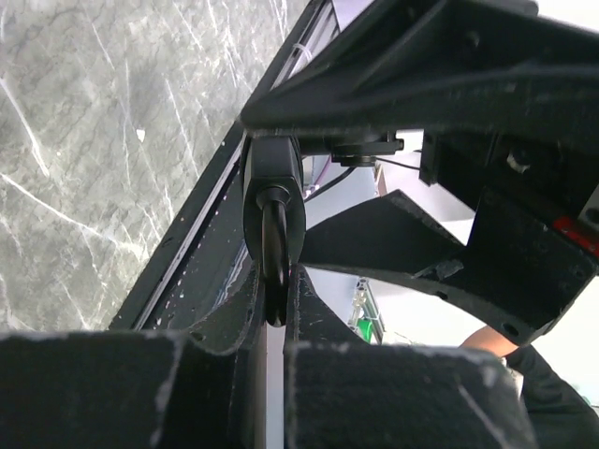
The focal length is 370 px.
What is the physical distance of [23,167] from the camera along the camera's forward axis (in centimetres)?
21.7

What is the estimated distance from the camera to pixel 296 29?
528 mm

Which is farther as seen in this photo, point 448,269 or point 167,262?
point 167,262

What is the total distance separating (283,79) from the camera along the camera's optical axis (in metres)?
0.496

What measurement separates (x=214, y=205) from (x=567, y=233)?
1.021ft

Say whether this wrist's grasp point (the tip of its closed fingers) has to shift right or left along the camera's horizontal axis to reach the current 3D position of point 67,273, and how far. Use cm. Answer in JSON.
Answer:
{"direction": "left", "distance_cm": 14.9}

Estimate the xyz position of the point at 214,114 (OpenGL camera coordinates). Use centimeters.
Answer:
(-8.5, 11.4, -37.1)

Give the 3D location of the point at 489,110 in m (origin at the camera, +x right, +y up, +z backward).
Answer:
(0.052, 0.032, -0.099)

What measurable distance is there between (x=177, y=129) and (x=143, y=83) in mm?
48

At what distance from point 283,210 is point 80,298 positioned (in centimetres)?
19.9

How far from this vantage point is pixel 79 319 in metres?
0.253

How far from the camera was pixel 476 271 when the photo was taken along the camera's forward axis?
0.167 meters

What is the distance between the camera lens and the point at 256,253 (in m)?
0.148

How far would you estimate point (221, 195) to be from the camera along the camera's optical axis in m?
0.390

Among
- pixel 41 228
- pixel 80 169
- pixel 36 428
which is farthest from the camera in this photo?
pixel 80 169

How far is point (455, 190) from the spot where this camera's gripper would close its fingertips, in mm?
101

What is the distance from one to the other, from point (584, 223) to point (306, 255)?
114 millimetres

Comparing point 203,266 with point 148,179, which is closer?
point 148,179

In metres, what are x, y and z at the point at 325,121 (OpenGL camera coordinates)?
(0.009, 0.034, -0.117)

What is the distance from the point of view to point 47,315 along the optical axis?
234mm

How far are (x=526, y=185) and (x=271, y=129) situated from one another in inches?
4.16

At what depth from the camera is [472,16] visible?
0.112 meters

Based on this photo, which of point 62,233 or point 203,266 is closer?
point 62,233

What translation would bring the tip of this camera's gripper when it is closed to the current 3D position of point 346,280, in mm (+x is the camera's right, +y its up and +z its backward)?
(109, -96, -633)

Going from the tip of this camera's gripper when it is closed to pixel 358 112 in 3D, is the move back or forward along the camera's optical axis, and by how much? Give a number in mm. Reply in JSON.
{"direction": "back", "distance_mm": 37}

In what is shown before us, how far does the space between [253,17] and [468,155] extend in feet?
1.195

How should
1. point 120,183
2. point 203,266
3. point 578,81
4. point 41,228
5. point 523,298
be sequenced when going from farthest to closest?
point 203,266 > point 120,183 > point 41,228 > point 523,298 > point 578,81
